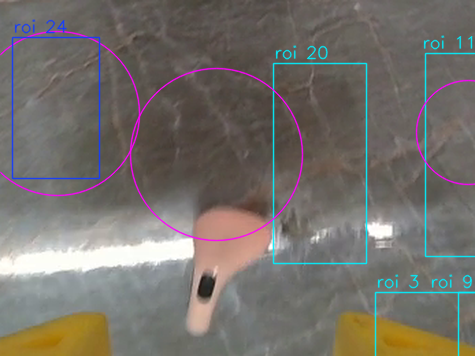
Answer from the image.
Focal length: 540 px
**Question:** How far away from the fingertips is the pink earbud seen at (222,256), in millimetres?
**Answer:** 21

